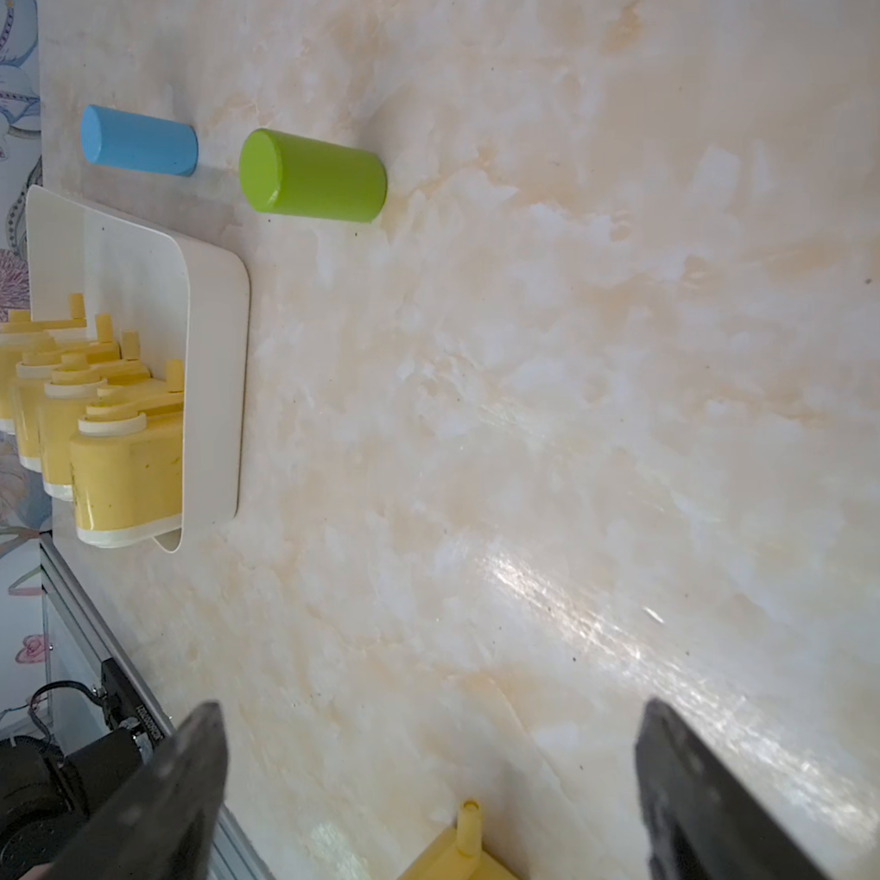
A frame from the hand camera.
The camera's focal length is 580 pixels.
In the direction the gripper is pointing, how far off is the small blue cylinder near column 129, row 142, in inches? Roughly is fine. The along-axis distance from the fingertips to the small blue cylinder near column 129, row 142 works out to 12 in.
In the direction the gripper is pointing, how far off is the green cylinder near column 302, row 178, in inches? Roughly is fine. The along-axis distance from the fingertips to the green cylinder near column 302, row 178 works out to 7 in.
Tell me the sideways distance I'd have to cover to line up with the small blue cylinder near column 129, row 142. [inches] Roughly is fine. Laterally, the small blue cylinder near column 129, row 142 lies away from the gripper tips by 7 in to the left.
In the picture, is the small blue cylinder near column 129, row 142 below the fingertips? No.
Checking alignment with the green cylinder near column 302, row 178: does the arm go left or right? With respect to the fingers, the green cylinder near column 302, row 178 is located on the left.
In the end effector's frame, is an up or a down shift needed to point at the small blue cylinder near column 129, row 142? For pointing at the small blue cylinder near column 129, row 142, the required vertical shift in the gripper frame is up.
